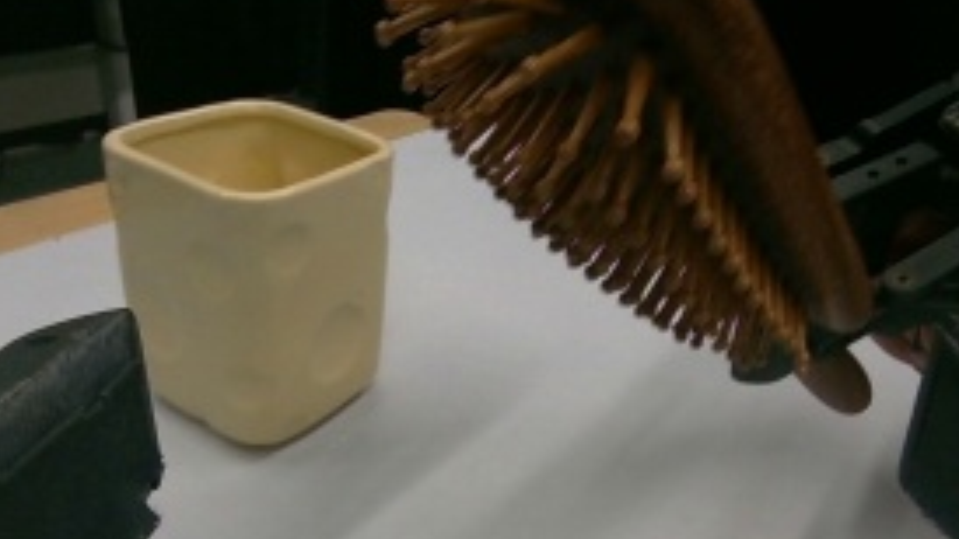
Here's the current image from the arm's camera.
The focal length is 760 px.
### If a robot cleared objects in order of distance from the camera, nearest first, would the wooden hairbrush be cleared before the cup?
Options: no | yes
yes

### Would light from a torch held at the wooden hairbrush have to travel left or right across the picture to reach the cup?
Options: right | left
left

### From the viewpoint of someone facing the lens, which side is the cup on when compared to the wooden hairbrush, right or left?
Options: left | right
right

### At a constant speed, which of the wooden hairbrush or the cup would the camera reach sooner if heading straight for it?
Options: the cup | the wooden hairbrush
the wooden hairbrush

